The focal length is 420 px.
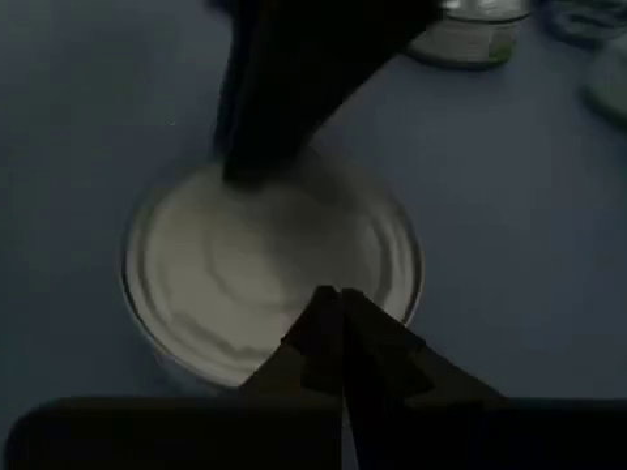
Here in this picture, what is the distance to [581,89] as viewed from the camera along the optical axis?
0.22 metres

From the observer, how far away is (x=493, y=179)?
169mm

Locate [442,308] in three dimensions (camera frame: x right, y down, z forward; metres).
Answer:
(0.040, 0.023, 0.131)

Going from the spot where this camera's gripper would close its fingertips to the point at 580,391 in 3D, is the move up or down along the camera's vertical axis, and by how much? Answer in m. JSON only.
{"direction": "down", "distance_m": 0.023}

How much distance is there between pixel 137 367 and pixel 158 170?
3.20 inches

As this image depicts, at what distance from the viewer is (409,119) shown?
0.637 ft

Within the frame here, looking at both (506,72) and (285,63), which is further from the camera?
(506,72)

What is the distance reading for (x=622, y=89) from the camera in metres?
0.21

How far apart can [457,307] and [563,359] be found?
32 mm

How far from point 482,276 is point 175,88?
161mm

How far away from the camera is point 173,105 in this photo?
0.635 feet

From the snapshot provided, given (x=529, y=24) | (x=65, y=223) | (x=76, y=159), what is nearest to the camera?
(x=65, y=223)

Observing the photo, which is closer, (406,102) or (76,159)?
(76,159)

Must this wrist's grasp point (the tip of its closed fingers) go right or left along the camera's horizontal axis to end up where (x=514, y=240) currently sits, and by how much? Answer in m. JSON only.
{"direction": "right", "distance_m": 0.062}

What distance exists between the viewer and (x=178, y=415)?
0.04 m

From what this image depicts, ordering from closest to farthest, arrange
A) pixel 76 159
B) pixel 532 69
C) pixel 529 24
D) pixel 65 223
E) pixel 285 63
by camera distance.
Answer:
pixel 285 63 → pixel 65 223 → pixel 76 159 → pixel 532 69 → pixel 529 24

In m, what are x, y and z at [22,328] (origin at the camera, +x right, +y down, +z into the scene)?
(-0.085, 0.027, 0.121)

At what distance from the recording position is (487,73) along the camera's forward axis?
0.22 m

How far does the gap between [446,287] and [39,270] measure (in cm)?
13.1

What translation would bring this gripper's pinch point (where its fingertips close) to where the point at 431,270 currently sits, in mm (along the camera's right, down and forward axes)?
(31, -8, 31)

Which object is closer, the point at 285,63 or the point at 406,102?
the point at 285,63

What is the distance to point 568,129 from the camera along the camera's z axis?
7.64 inches

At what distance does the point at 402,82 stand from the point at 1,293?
0.630ft

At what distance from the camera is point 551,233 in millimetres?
152

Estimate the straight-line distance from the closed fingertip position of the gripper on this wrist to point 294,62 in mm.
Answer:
68

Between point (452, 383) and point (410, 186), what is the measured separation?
11.2cm

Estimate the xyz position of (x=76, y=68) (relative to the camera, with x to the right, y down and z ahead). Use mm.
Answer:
(-120, -84, 210)
